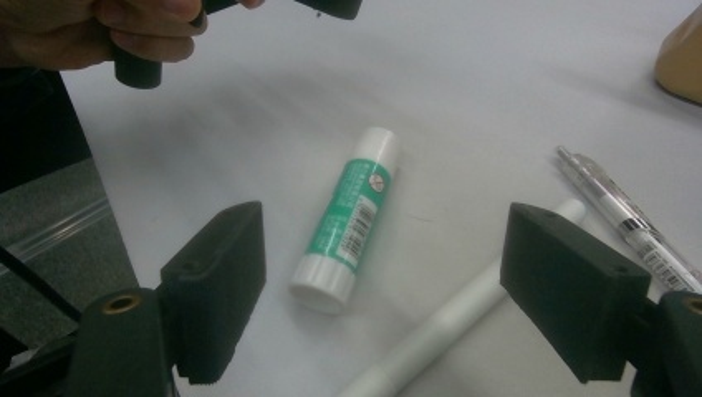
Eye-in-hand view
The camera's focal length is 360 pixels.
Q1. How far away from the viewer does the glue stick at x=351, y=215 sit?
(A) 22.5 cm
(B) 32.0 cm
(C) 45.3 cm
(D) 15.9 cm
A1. D

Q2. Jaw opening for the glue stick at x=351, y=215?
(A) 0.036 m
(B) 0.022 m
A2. B

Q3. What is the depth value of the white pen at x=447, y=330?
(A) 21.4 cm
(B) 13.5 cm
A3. B

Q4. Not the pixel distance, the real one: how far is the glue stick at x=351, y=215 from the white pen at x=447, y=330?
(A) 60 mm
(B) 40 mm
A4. A

